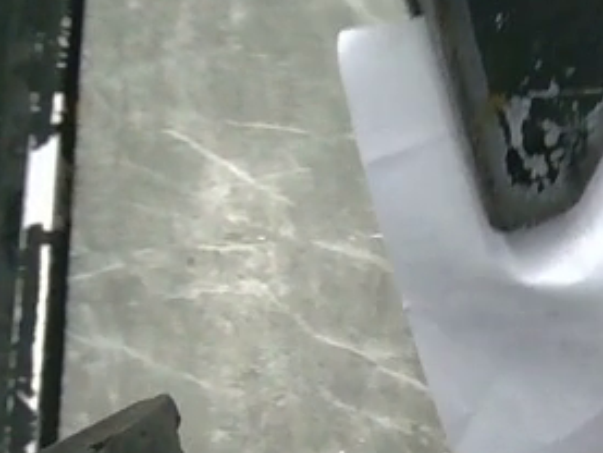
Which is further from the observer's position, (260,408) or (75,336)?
(75,336)

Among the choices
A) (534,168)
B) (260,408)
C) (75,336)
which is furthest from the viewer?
(75,336)

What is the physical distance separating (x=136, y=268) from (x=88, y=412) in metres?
0.048

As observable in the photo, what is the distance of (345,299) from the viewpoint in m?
0.299

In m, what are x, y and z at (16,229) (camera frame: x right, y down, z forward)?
(-0.092, 0.002, 0.334)

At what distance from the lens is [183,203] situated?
322 mm

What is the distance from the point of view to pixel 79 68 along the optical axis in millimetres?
350

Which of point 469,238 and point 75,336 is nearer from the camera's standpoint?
point 469,238

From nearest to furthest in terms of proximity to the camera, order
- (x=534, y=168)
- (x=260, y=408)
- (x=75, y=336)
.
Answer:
(x=534, y=168), (x=260, y=408), (x=75, y=336)

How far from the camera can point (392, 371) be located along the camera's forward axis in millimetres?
289

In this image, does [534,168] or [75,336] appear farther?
[75,336]

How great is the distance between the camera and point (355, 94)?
0.399 feet

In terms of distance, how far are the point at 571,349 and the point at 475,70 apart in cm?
4.5

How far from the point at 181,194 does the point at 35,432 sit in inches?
3.47

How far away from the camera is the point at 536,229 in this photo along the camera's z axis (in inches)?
4.87

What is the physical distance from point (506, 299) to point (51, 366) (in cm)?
22.1

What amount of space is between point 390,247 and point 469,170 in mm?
16

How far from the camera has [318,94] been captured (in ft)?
1.053

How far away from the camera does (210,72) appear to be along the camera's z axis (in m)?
0.334

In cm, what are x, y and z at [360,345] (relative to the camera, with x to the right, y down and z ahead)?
(1.9, 3.7, 29.3)

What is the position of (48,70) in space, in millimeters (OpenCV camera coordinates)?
(-84, -52, 348)

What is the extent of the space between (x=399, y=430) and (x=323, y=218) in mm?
72

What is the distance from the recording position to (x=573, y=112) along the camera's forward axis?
116 millimetres
